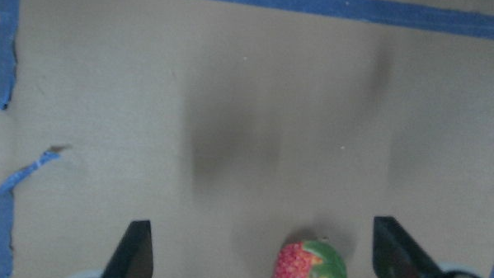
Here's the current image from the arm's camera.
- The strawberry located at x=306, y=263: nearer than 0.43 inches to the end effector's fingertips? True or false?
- False
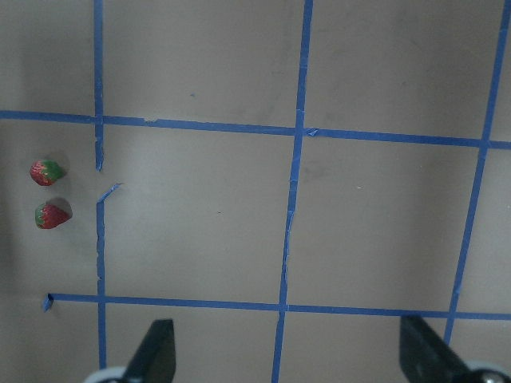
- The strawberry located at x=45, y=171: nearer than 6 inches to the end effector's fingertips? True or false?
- False
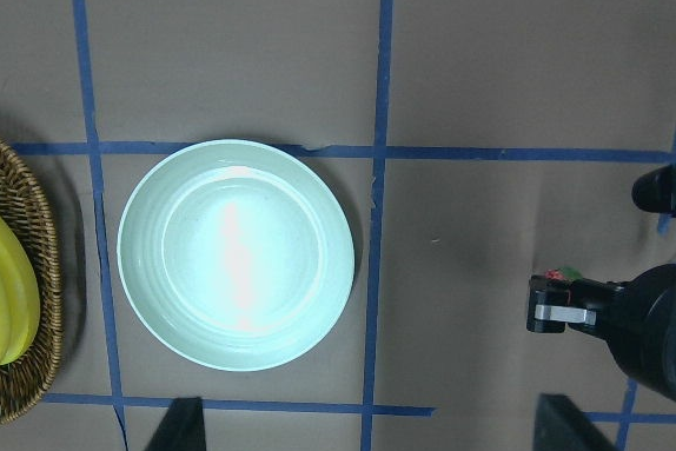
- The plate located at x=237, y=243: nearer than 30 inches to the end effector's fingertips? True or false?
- True
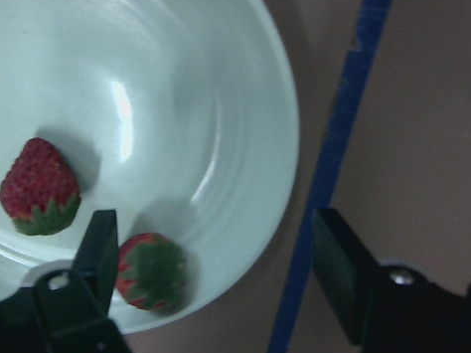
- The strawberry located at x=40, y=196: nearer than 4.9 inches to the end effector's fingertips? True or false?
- True
